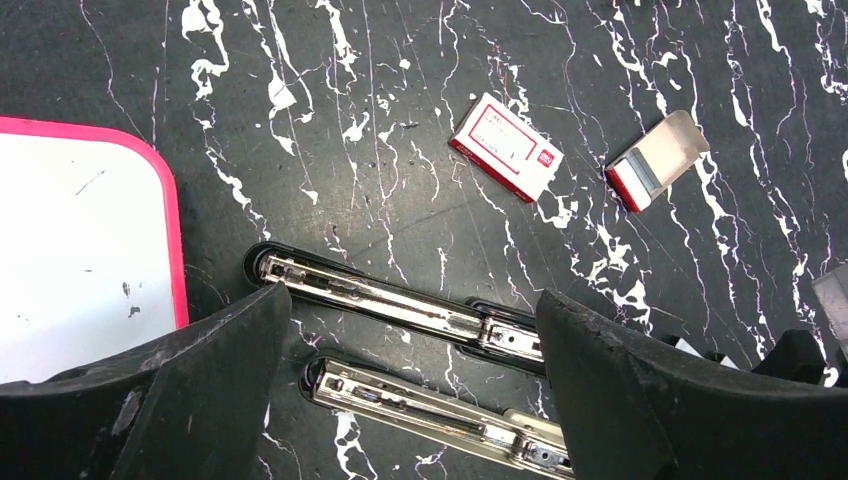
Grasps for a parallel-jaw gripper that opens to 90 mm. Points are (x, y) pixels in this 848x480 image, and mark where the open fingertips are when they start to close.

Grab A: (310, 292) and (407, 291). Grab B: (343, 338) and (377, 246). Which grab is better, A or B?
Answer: B

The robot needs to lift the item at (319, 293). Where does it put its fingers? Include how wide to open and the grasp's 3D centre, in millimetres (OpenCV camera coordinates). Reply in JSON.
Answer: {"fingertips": [[386, 338], [406, 267]], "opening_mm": 45, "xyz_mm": [-12, 36, 265]}

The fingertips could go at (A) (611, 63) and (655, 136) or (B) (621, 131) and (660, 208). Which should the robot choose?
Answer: B

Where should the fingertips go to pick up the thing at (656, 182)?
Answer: [[630, 126], [673, 195]]

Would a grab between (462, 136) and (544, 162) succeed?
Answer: No

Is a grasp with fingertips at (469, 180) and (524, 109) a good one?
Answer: Yes

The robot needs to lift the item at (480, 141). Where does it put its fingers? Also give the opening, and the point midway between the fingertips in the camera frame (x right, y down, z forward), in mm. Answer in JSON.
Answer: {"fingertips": [[480, 186], [528, 114]], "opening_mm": 61, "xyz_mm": [59, -63, 287]}

